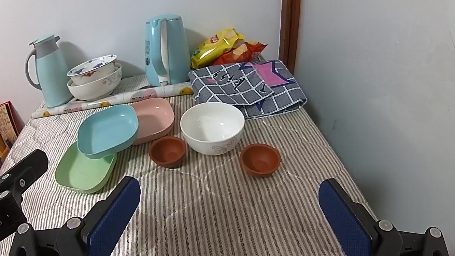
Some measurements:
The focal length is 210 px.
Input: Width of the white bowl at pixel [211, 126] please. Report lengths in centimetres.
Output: 11.7 cm
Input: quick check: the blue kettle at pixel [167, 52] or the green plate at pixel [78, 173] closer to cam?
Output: the green plate
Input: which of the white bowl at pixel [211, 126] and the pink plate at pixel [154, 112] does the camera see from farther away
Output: the pink plate
